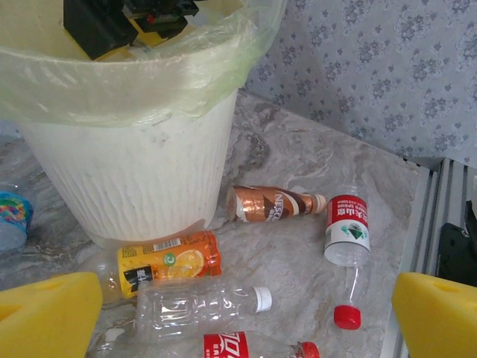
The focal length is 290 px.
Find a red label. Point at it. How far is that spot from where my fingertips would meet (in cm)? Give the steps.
Where the fingertips would meet: pixel (246, 289), depth ≈ 9.3 cm
Red label: pixel (222, 344), depth ≈ 29.9 cm
Forward = object depth - fingertip depth = 29.9 - 9.3 = 20.6 cm
Right of the fingertips ≈ -2.2 cm
Down from the fingertips ≈ 13.5 cm
Straight-line distance = √(forward² + right² + down²) = √(20.6² + (-2.2)² + 13.5²) = 24.7 cm
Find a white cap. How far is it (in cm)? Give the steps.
Location: (264, 294)
Edge pixels: (262, 287), (264, 311)
Apparent size = √((264 - 262)² + (311 - 287)²) = 24 px
Real size ≈ 2.8 cm
Depth = focal length · real size / apparent size = 290 · 2.8 / 24 = 33.8 cm
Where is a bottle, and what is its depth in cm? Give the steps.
Location: (176, 309)
Edge pixels: (137, 314), (271, 300)
Apparent size = √((271 - 137)² + (314 - 300)²) = 135 px
Real size ≈ 15.9 cm
Depth = focal length · real size / apparent size = 290 · 15.9 / 135 = 34.2 cm
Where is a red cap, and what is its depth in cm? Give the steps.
Location: (346, 316)
Edge pixels: (334, 317), (361, 317)
Apparent size = 361 - 334 = 27 px
Real size ≈ 3.1 cm
Depth = focal length · real size / apparent size = 290 · 3.1 / 27 = 33.3 cm
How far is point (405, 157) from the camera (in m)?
0.71
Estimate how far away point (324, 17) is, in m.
0.63
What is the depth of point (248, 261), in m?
0.43
